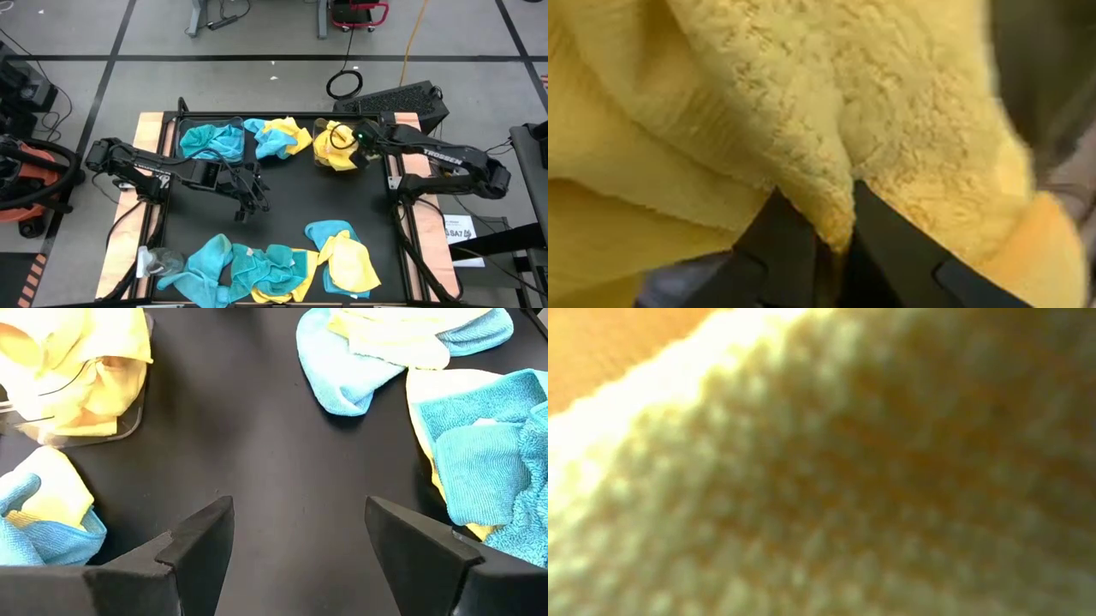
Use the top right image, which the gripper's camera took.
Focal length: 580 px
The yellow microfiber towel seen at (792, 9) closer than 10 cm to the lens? Yep.
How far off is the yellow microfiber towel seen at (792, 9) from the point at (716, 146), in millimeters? Roughly 27 mm in a straight line.
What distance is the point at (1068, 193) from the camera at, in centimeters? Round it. About 27 cm from the camera.
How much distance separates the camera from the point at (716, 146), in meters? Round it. Depth: 0.10 m.
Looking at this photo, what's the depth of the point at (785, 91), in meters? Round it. Depth: 0.09 m.
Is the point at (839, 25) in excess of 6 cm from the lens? Yep.
